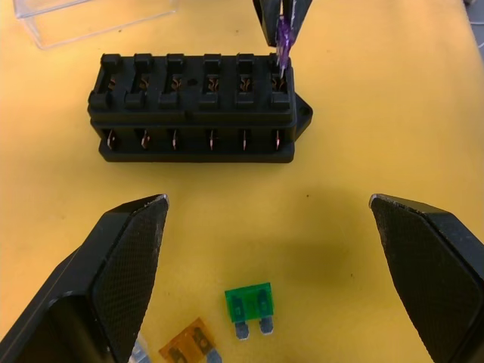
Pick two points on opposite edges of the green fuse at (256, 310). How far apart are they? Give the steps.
Actual size: about 1.5 cm
Endpoints: (230, 316), (272, 307)
Size in the image = sqrt((272 - 230)^2 + (316 - 307)^2) = 43 px
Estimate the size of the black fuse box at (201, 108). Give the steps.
Actual size: about 9.6 cm
Endpoints: (88, 108), (310, 108)
Size in the image = 310 - 88 = 222 px
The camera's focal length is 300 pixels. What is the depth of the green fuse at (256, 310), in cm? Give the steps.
Distance from the camera = focal length * actual size / size in the image = 300 * 1.5 / 43 = 10.5 cm
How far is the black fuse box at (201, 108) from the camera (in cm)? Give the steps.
Distance from the camera = focal length * actual size / size in the image = 300 * 9.6 / 222 = 13.0 cm
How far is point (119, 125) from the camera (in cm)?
12.5
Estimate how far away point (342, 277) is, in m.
0.110
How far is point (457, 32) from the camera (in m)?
0.171
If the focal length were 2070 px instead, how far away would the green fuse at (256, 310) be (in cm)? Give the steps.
Distance from the camera = focal length * actual size / size in the image = 2070 * 1.5 / 43 = 72.2 cm
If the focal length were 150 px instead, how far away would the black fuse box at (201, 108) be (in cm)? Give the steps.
Distance from the camera = focal length * actual size / size in the image = 150 * 9.6 / 222 = 6.5 cm
